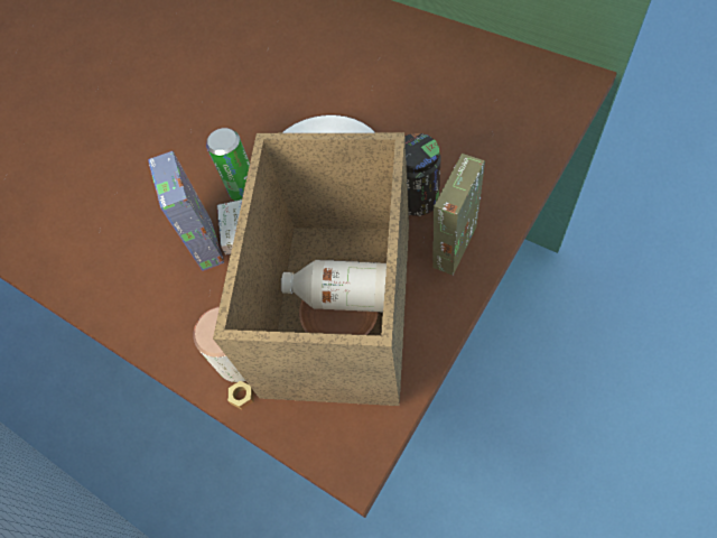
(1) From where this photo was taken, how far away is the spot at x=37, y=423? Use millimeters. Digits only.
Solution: 1563
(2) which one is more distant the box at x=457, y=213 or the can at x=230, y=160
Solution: can
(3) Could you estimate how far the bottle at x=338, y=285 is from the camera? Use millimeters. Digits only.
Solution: 838
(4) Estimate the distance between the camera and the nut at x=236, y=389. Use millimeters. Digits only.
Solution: 869
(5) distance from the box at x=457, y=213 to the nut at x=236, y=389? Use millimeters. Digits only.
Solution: 396
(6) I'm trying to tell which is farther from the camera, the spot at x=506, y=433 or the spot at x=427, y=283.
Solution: spot at x=506, y=433
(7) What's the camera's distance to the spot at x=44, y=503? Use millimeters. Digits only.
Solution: 1057
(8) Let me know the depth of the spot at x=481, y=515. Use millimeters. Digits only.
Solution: 1355
